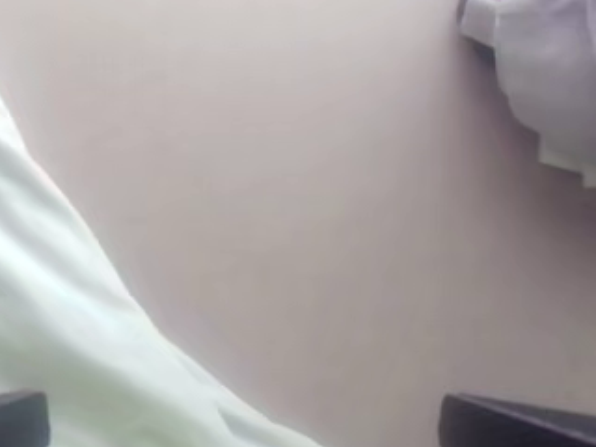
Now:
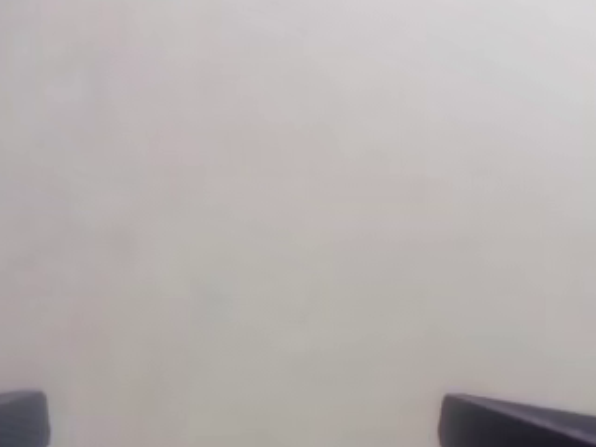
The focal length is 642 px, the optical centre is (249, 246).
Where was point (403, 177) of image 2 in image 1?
[147, 257]
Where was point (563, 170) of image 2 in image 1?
[243, 222]
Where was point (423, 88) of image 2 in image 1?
[147, 201]
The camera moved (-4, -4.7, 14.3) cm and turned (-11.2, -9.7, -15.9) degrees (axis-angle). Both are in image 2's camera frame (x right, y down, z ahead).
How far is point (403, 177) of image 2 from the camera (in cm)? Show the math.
Same point in image 1: (147, 257)
Lens distortion: small
With the camera's turn undone = (147, 257) rotated by (11.2, 9.7, 15.9) degrees = (273, 119)
Disparity in x = 273 - 403 = -130 px
Pixels from centre = 273 - 249 = 24 px
Depth = (focal length * move right - pixels from centre * move ahead) / disparity = (642 * (-4) - 24 * 14.3) / (-130) = (-2568 - 343.2) / (-130) = -2911.2 / (-130) = 22.4 cm
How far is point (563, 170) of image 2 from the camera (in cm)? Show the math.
Same point in image 1: (243, 222)
Lens distortion: too large to triangulate
Depth: about 20.4 cm
